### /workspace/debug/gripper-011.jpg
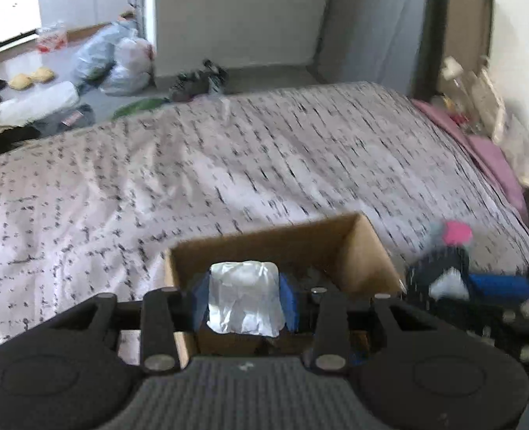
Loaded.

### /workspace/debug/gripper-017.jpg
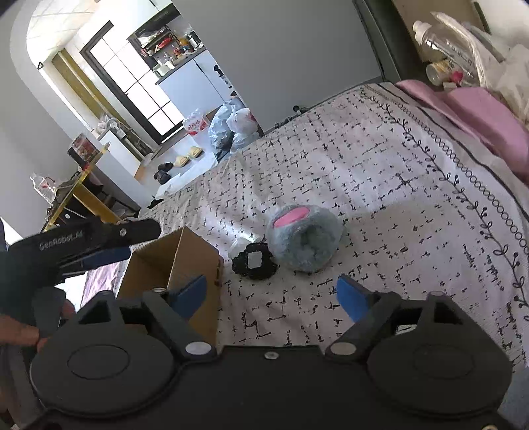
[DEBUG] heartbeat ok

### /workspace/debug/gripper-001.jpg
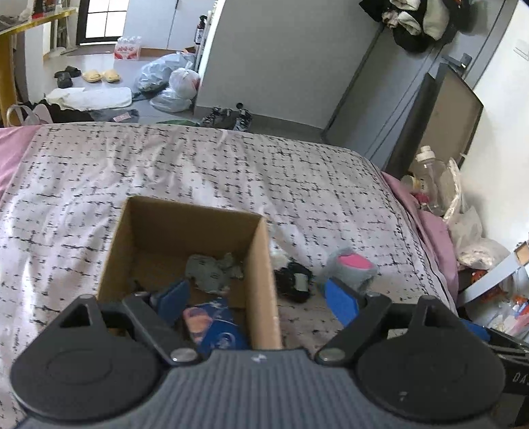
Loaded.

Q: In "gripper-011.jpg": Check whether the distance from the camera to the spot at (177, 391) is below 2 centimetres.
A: nope
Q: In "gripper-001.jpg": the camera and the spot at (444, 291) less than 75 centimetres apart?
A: yep
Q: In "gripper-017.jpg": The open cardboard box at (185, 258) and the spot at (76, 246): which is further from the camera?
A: open cardboard box at (185, 258)
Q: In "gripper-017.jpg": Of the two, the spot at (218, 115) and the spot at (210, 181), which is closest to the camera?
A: spot at (210, 181)
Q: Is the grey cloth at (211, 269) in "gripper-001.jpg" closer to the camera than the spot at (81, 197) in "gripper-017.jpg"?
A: yep
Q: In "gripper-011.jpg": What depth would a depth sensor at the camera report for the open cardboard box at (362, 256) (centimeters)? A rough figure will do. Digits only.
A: 23
